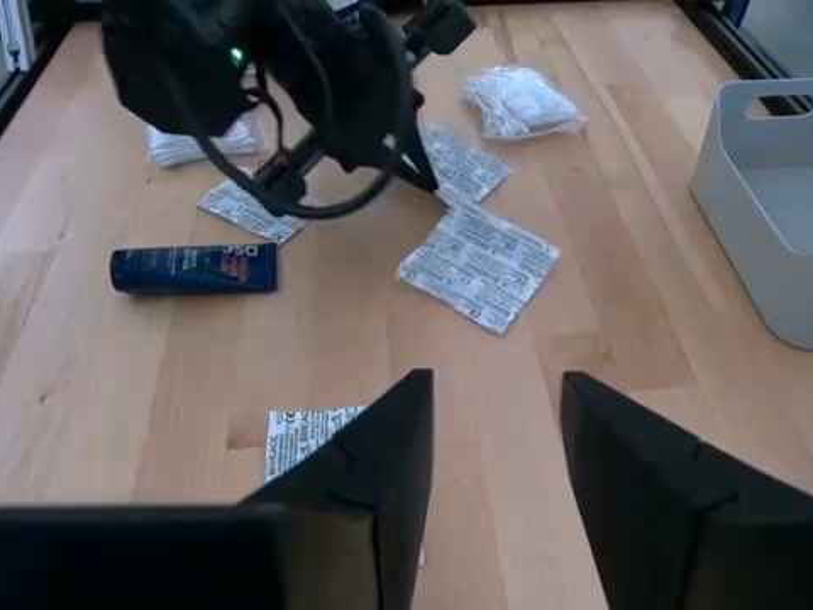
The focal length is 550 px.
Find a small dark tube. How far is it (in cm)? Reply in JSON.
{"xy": [188, 270], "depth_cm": 36.4}
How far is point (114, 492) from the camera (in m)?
0.29
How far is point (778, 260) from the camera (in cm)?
34.0
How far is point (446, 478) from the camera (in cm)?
29.7
